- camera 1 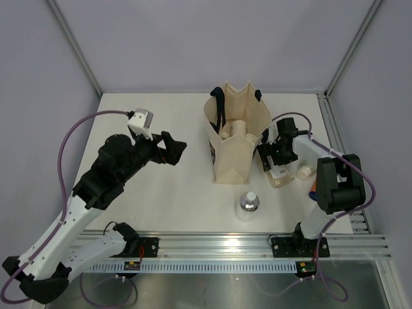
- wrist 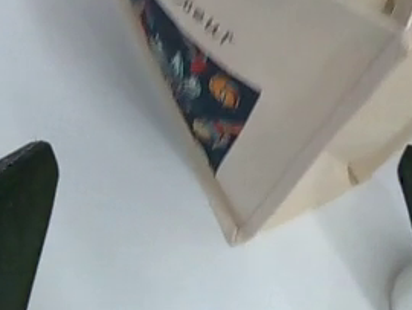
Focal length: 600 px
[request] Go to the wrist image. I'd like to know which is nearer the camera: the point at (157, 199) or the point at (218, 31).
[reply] The point at (218, 31).
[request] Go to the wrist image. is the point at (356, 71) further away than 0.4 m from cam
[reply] Nope.
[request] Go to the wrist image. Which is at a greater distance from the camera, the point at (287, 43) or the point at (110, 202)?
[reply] The point at (110, 202).
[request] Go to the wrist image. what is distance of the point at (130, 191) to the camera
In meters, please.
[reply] Around 0.486 m.
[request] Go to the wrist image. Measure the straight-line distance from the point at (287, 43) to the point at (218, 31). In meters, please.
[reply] Around 0.047 m.
